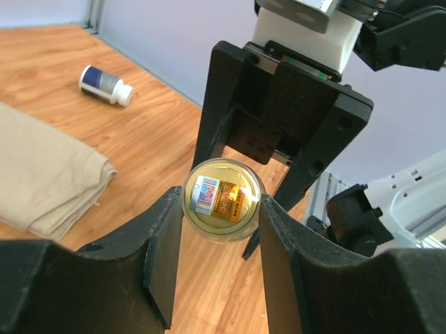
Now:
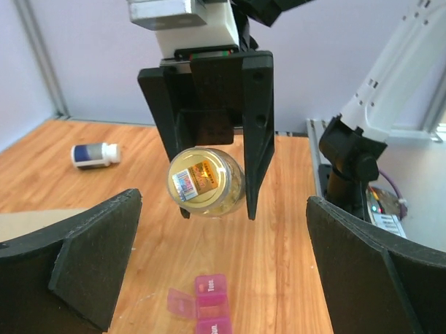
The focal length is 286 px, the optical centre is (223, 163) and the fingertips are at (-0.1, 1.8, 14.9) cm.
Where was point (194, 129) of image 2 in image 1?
[234, 126]
